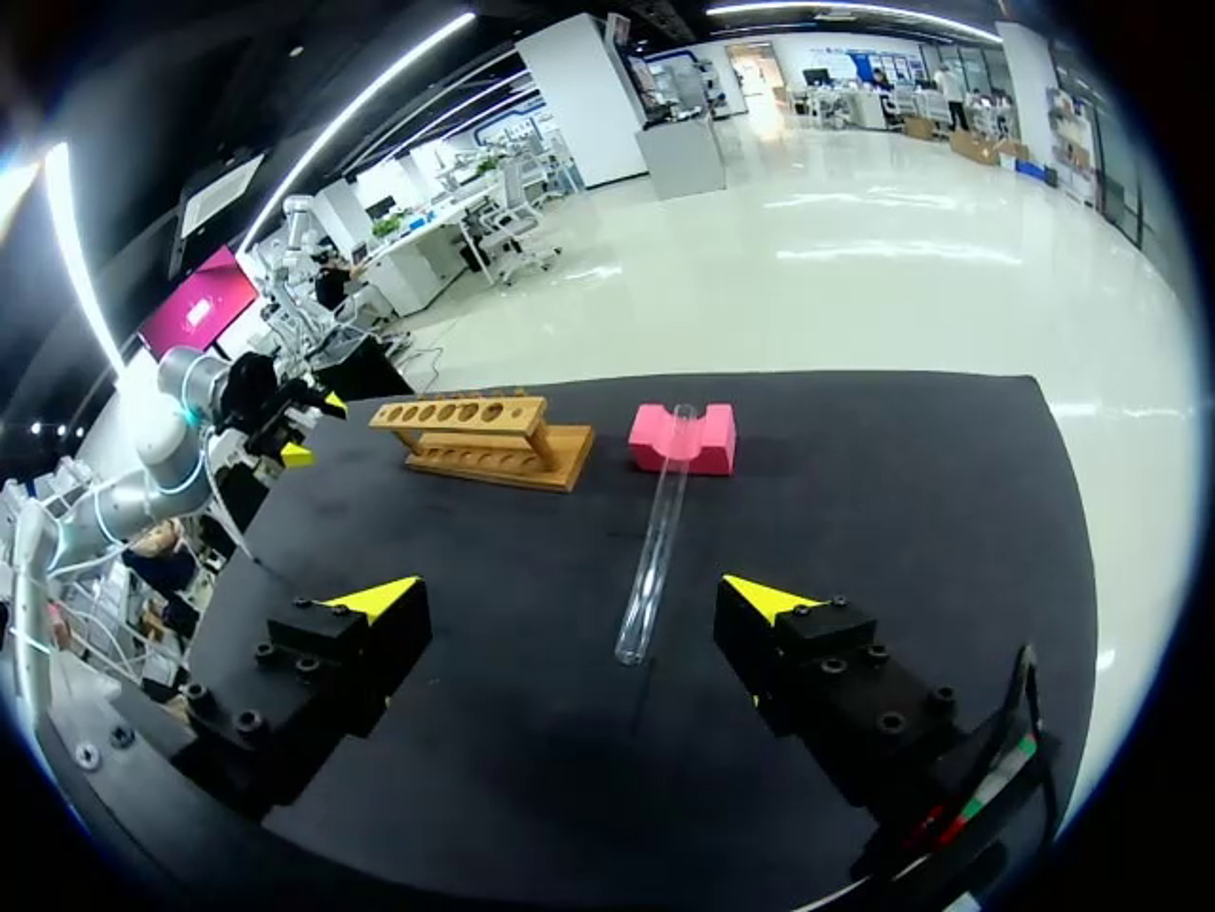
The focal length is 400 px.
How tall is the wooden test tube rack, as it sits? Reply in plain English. The wooden test tube rack stands 8.5 cm high.
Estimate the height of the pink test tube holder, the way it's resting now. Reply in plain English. In this pose, the height of the pink test tube holder is 3.9 cm.
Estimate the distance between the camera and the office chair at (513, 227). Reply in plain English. Relative to the camera, the office chair at (513, 227) sits at a depth of 285.8 cm.
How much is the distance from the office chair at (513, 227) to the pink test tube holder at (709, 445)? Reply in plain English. The segment joining the office chair at (513, 227) and the pink test tube holder at (709, 445) has a length of 316.1 cm.
